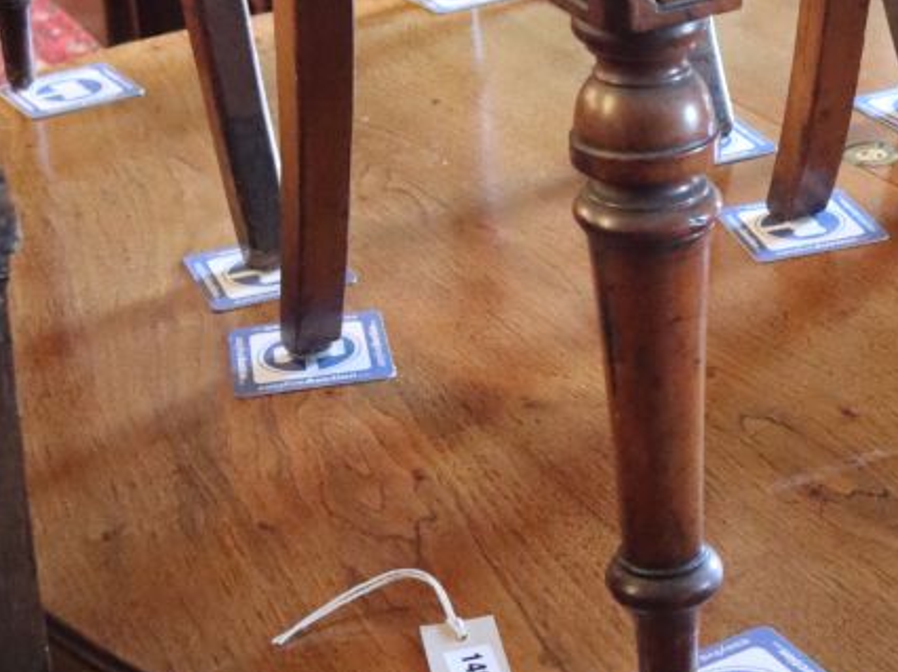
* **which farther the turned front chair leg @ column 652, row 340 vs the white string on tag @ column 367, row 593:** white string on tag
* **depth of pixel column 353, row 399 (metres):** 1.88
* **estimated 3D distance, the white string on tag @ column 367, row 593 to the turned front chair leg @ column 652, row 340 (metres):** 0.34
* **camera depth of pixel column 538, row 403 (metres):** 1.87
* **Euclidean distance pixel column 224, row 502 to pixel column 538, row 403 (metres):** 0.20
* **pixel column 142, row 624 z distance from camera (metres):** 1.63
